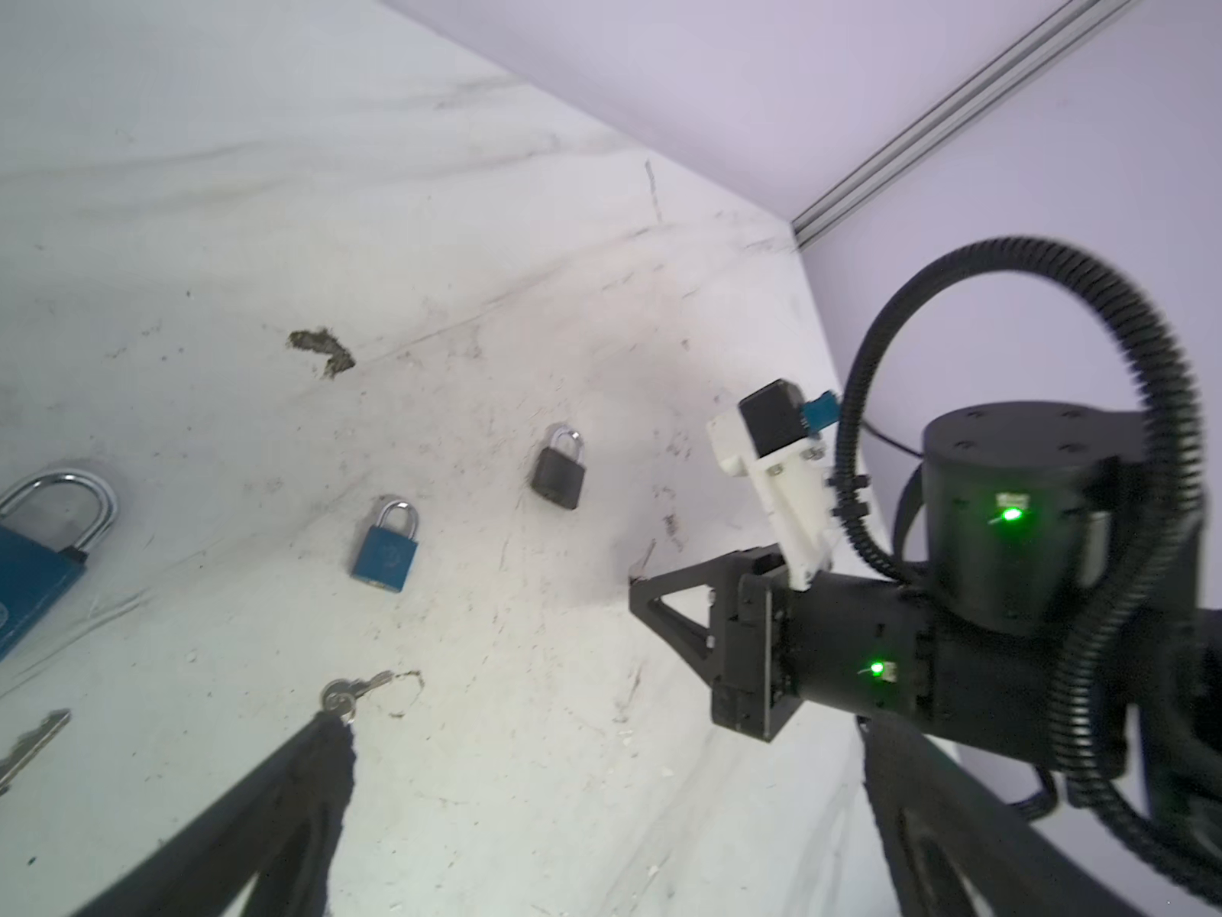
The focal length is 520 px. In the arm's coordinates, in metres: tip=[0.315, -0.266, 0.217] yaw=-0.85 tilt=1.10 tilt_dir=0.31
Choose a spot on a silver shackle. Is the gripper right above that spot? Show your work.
Silver shackle: at (70, 475)
Spot straight below the gripper: (340, 750)
Gap right in the picture: about -0.119 m
Gap up in the picture: about 0.089 m
Picture right, in the arm's axes = (cos(yaw), sin(yaw)) = (cos(-0.85), sin(-0.85)) = (0.660, -0.751)
Picture up, in the arm's axes = (-sin(yaw), cos(yaw)) = (0.751, 0.660)
Move = gap right * picture right + gap up * picture up = -0.119 * (0.660, -0.751) + 0.089 * (0.751, 0.660) = (-0.012, 0.148) m
Goal = tip + move = (0.315, -0.266) + (-0.012, 0.148) = (0.303, -0.118) m
Distance to move = sqrt((-0.012)^2 + 0.148^2) = 0.148 m
Lined up (within 0.02 m)? 0.148 >= 0.02, so no
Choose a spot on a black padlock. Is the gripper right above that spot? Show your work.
Black padlock: at (559, 472)
Spot straight below the gripper: (340, 750)
Gap right in the picture: about 0.093 m
Gap up in the picture: about 0.146 m
Picture right, in the arm's axes = (cos(yaw), sin(yaw)) = (cos(-0.85), sin(-0.85)) = (0.660, -0.751)
Picture up, in the arm's axes = (-sin(yaw), cos(yaw)) = (0.751, 0.660)
Move = gap right * picture right + gap up * picture up = 0.093 * (0.660, -0.751) + 0.146 * (0.751, 0.660) = (0.171, 0.027) m
Goal = tip + move = (0.315, -0.266) + (0.171, 0.027) = (0.486, -0.239) m
Distance to move = sqrt(0.171^2 + 0.027^2) = 0.173 m
Lined up (within 0.02 m)? 0.173 >= 0.02, so no
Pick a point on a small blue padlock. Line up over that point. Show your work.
Small blue padlock: at (386, 555)
Spot straight below the gripper: (340, 750)
Gap right in the picture: about -0.002 m
Gap up in the picture: about 0.079 m
Picture right, in the arm's axes = (cos(yaw), sin(yaw)) = (cos(-0.85), sin(-0.85)) = (0.660, -0.751)
Picture up, in the arm's axes = (-sin(yaw), cos(yaw)) = (0.751, 0.660)
Move = gap right * picture right + gap up * picture up = -0.002 * (0.660, -0.751) + 0.079 * (0.751, 0.660) = (0.058, 0.054) m
Goal = tip + move = (0.315, -0.266) + (0.058, 0.054) = (0.373, -0.212) m
Distance to move = sqrt(0.058^2 + 0.054^2) = 0.079 m
Lined up already (within 0.02 m)? 0.079 >= 0.02, so no
